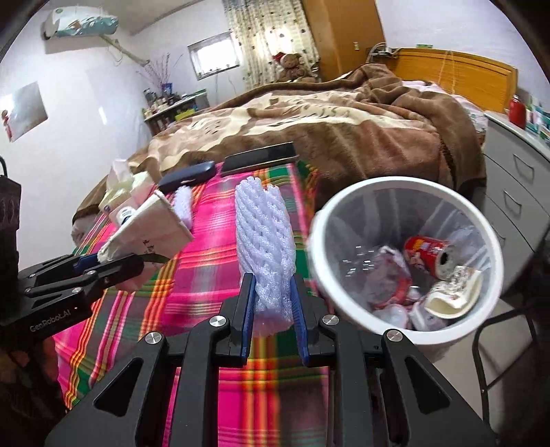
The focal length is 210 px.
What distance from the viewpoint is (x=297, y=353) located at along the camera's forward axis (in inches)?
5.75

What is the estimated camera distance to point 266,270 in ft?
0.378

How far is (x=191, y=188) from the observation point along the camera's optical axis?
0.407 metres

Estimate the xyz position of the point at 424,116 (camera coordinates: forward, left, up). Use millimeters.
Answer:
(535, -564, 407)

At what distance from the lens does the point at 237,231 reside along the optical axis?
0.143 m

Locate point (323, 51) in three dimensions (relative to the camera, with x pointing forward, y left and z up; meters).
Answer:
(1.570, -0.560, 1.837)

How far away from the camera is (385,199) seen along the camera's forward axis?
0.924 ft

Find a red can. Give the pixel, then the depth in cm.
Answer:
(426,251), 22.2 cm

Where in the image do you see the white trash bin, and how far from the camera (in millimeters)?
(316, 240), 220 millimeters

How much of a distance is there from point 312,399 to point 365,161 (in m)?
0.581

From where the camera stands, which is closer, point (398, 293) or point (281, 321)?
point (281, 321)

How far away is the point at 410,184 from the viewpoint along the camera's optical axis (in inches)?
10.05

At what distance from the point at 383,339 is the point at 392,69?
78.30 inches

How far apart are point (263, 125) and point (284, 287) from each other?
0.851 meters

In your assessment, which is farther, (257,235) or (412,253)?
(412,253)

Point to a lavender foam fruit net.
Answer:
[265, 240]

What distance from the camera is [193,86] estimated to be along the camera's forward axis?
210.6 cm

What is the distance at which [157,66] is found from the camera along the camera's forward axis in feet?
5.909

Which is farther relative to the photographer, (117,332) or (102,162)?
(102,162)

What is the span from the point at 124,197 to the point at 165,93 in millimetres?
2521
